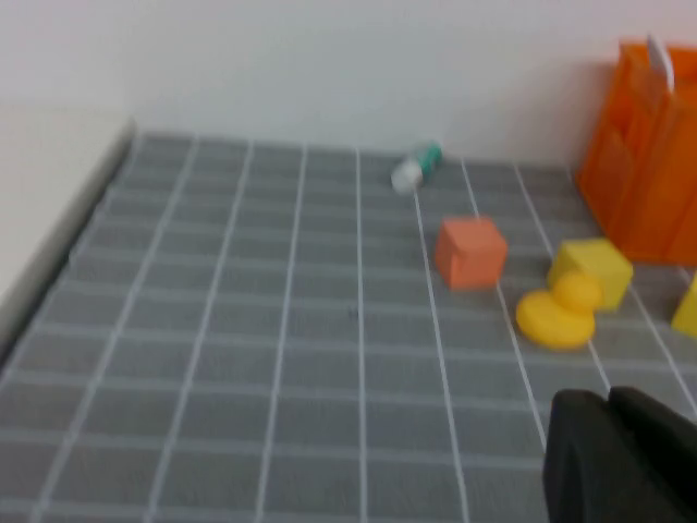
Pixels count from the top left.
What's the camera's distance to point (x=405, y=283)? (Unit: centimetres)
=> ~47.5 centimetres
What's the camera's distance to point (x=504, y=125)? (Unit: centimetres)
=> ~62.2 centimetres
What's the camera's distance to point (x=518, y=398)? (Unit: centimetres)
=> ~39.0 centimetres
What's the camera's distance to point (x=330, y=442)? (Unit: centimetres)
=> ~35.3 centimetres
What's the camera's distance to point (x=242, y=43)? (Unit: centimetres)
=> ~58.7 centimetres
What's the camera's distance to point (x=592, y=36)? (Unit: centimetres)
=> ~56.9 centimetres
